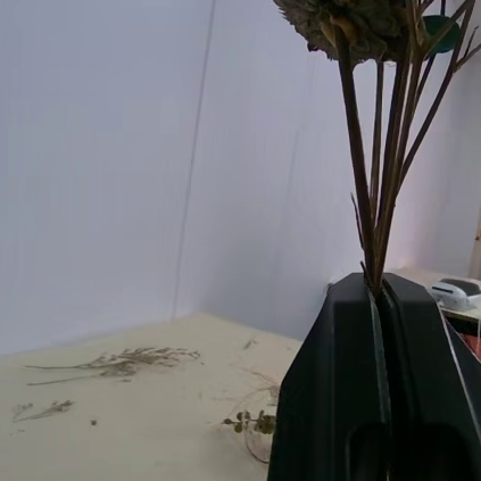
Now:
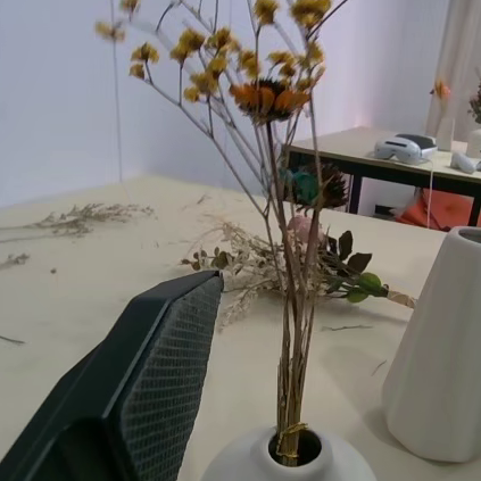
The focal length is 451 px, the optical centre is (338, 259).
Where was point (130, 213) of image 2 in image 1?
[177, 356]
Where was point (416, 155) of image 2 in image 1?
[463, 301]
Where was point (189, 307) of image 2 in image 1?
on the gripper
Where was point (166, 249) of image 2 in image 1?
[209, 403]
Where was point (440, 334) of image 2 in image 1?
out of view
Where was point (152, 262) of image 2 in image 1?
[193, 417]
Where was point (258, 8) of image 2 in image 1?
moved
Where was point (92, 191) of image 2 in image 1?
[145, 329]
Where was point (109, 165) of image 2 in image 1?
[165, 304]
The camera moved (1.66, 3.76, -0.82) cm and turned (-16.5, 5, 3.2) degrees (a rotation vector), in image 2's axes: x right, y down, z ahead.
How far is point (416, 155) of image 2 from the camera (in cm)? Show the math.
Same point in image 1: (463, 301)
Lens distortion: small
Without the rotation = (463, 301) rotated by (16.5, -5, -3.2) degrees = (421, 164)
Parallax in y = 164 - 155 = 9 px, too small to triangulate
Depth ≈ 139.4 cm
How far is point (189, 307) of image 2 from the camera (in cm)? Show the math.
Same point in image 1: it moves with the camera, so can't triangulate
Depth ≈ 8.2 cm
